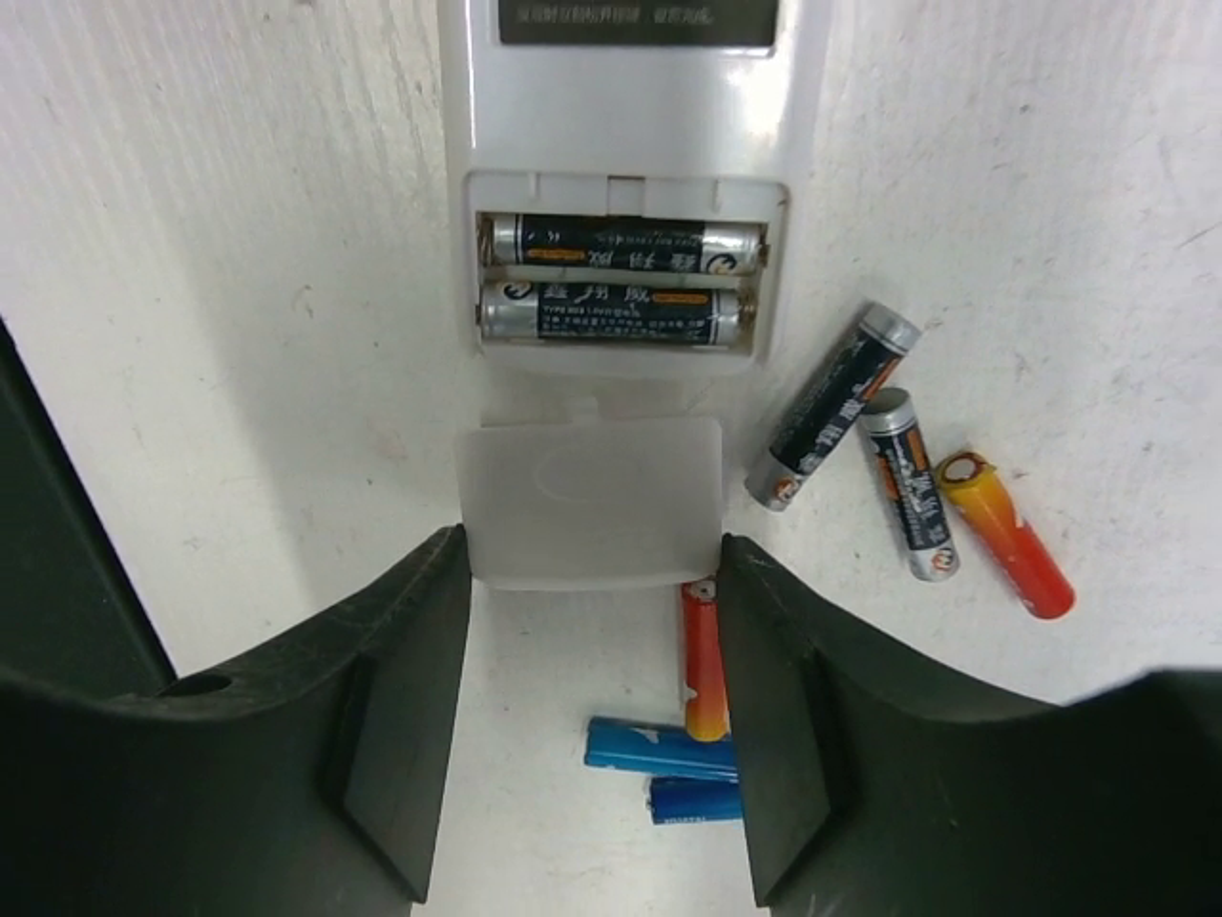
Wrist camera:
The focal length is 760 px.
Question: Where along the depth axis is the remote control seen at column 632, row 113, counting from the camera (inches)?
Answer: 4.1 in or so.

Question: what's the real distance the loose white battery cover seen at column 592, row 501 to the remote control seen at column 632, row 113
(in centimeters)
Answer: Estimated: 7.7 cm.

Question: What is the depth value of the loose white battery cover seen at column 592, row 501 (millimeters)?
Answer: Maybe 156 mm.

